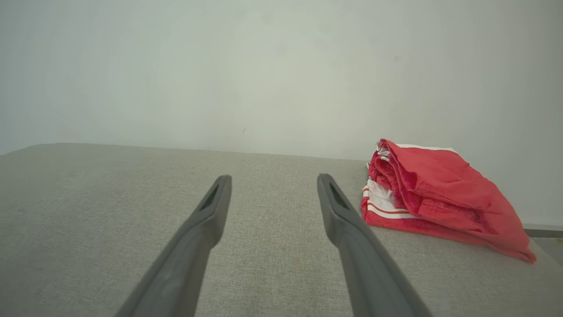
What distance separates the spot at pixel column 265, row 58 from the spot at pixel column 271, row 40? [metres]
0.044 m

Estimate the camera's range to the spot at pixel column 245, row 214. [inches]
11.3 in

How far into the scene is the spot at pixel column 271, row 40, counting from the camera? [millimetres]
524 mm

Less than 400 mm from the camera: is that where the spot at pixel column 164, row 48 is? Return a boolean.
false

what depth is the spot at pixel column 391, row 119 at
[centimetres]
57.8 cm

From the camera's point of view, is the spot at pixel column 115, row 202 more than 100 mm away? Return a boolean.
true

